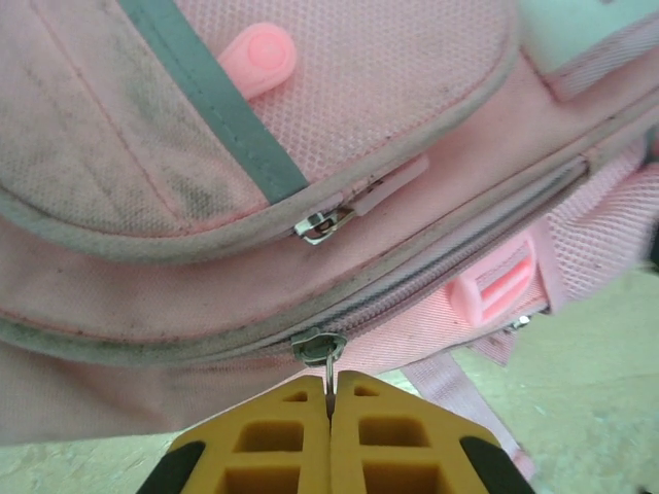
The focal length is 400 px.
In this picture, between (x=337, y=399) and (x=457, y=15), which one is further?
(x=457, y=15)

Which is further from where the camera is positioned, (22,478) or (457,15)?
(22,478)

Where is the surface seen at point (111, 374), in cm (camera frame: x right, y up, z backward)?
(-4.9, -2.9, -9.0)

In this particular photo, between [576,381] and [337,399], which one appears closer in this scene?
[337,399]

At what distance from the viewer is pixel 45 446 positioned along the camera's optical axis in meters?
0.181

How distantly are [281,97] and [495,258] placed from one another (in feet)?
0.279

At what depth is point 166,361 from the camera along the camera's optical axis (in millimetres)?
87

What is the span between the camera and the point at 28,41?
0.080 meters

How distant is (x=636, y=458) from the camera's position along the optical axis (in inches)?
9.39

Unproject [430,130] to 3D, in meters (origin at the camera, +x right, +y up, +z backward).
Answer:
(0.026, 0.029, -0.100)

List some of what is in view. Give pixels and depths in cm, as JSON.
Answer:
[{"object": "backpack", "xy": [310, 154], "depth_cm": 9.1}]

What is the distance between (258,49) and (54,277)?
2.55 inches

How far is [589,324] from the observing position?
226 millimetres

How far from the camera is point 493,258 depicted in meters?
0.130

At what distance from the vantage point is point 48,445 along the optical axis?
0.181 meters

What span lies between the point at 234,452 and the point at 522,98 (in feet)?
0.431

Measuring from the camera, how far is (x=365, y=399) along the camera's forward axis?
0.251 feet

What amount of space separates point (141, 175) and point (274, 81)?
36 mm
